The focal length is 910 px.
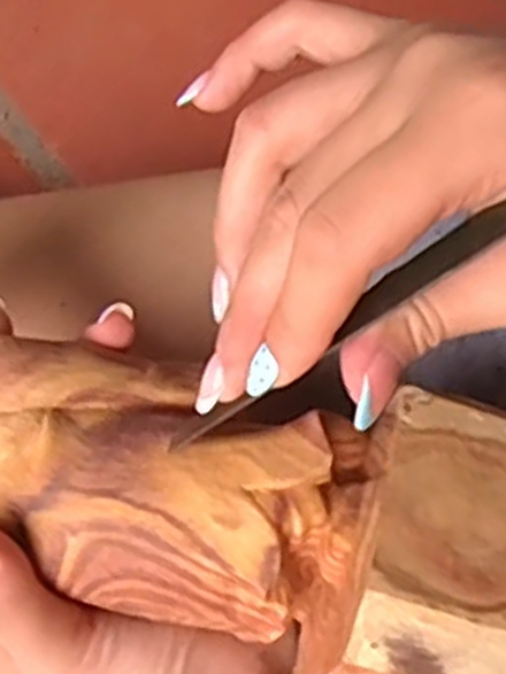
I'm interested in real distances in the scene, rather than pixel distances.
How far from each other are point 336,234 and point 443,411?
0.284 ft

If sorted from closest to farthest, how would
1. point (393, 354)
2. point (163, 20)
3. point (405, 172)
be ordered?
point (405, 172)
point (393, 354)
point (163, 20)

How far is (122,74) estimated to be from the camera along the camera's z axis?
1.670 feet

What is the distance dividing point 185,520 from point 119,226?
0.553 feet

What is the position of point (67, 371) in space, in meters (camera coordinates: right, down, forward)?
(-0.050, 0.009, 0.251)

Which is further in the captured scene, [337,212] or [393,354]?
[393,354]

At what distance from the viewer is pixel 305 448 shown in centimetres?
24.2

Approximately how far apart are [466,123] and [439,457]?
0.099 m

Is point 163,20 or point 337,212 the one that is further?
point 163,20

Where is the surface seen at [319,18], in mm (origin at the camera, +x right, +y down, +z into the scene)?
(17, -83, 231)

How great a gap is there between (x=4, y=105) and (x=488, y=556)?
39.7 centimetres

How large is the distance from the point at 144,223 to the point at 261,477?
16.3 cm

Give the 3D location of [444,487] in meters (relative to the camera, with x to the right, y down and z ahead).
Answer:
(0.050, 0.039, 0.239)

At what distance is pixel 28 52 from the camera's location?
0.521 m

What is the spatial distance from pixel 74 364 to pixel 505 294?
118 millimetres

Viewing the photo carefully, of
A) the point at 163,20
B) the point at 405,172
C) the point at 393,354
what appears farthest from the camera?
the point at 163,20

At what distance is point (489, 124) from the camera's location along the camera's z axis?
180mm

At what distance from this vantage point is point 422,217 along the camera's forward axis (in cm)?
18.4

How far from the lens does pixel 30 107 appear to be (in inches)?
20.31

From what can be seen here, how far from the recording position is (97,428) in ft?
0.807

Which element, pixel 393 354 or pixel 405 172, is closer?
pixel 405 172

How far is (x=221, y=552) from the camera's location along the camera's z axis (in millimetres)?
236

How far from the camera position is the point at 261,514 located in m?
0.237
